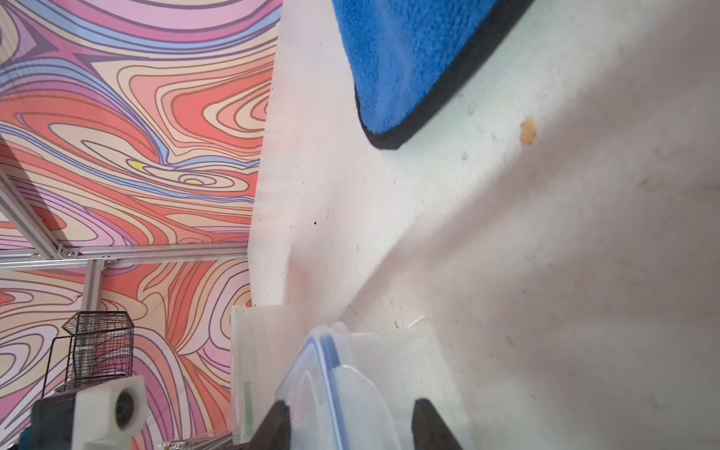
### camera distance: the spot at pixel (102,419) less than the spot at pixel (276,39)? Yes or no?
yes

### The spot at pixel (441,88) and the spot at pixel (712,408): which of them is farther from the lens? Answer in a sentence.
Comparing the spot at pixel (712,408) and the spot at pixel (441,88), the more distant object is the spot at pixel (441,88).

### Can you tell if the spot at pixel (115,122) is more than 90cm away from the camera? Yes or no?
no

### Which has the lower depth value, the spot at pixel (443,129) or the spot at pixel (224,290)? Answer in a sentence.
Of the spot at pixel (443,129) and the spot at pixel (224,290), the one in front from the camera's view is the spot at pixel (443,129).

